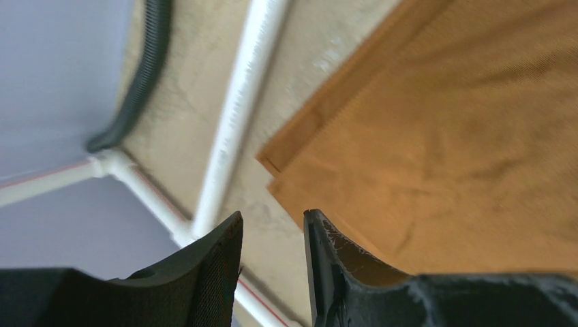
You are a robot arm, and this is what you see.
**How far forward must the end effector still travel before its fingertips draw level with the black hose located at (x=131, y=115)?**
~20.8 cm

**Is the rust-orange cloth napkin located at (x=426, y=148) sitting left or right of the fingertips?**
Right

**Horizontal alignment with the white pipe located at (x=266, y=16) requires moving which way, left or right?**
Left

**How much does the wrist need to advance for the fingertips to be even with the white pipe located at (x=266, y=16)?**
~14.2 cm

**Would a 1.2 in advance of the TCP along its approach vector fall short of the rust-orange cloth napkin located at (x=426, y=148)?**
Yes

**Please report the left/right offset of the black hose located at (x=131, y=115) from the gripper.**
19.3 cm left

